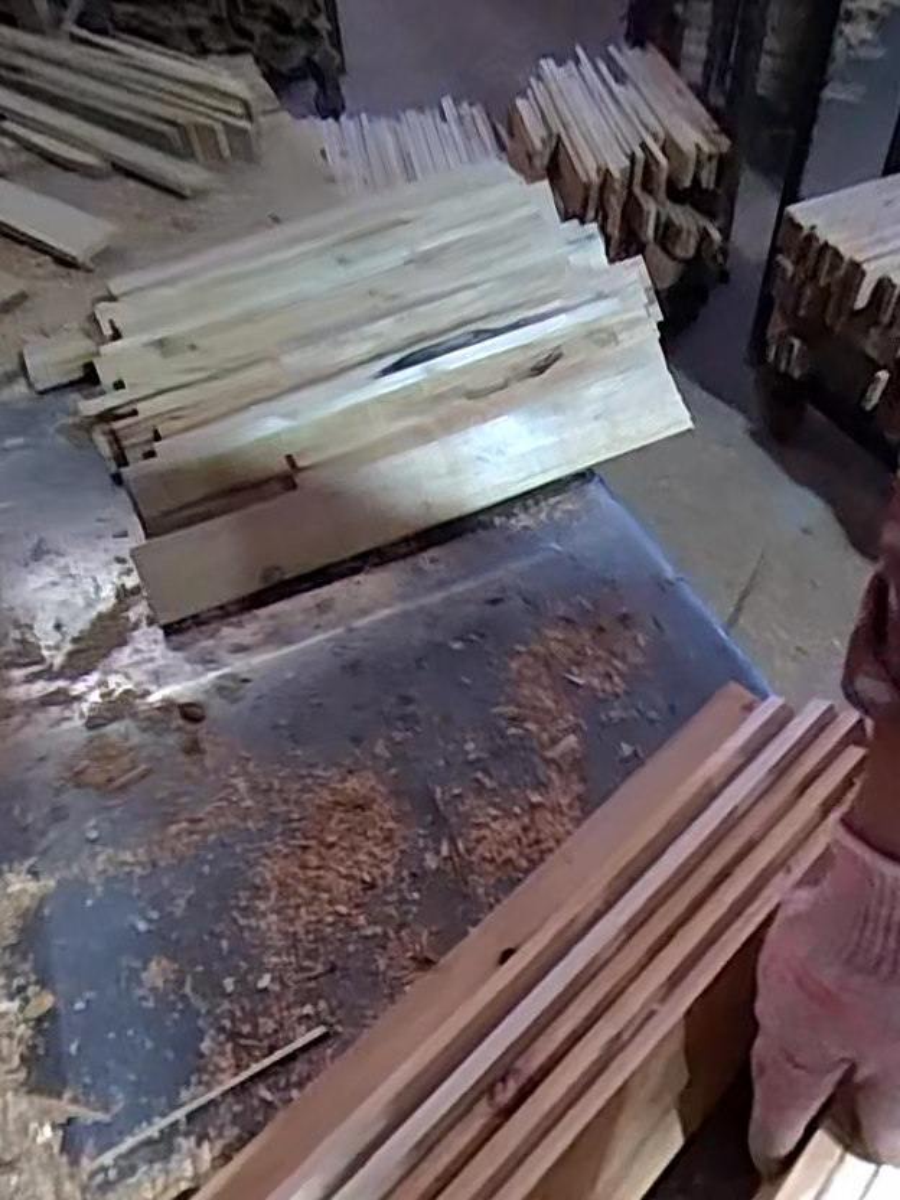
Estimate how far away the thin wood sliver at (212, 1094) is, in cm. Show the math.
Endpoints: (90, 1167), (327, 1027)
Physical span ~ 15.7 cm
Apparent span = sqrt((327 - 90)**2 + (1167 - 1027)**2) = 275 px
Focal length ~ 920 px
Depth = focal length * physical span / apparent span = 920 * 15.7 / 275 = 52.5 cm
